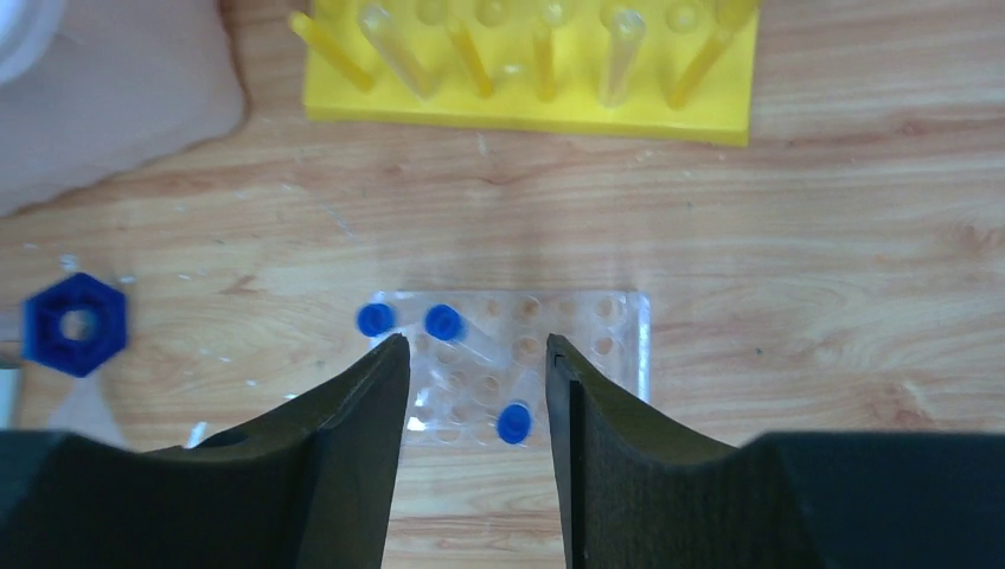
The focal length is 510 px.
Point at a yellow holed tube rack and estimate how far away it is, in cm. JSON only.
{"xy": [479, 70], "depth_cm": 23.3}
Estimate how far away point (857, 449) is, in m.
0.033
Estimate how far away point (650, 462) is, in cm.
5.5
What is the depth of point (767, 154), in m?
0.256
